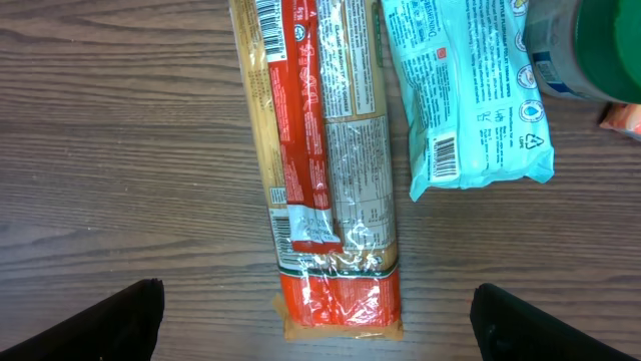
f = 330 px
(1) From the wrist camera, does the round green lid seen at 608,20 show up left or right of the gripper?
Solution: right
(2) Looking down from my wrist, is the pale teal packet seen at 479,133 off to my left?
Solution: no
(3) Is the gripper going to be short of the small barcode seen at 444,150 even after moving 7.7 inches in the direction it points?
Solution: no
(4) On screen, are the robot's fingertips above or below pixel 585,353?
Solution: above
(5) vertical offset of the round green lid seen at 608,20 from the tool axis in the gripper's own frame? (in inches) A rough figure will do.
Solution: 3 up
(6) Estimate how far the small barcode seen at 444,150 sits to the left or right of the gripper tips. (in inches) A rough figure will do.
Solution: 3 right
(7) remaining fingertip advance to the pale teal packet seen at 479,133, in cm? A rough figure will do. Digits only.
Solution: 10
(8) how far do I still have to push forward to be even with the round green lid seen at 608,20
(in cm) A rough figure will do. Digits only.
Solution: 5
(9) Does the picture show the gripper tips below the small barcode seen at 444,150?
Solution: yes
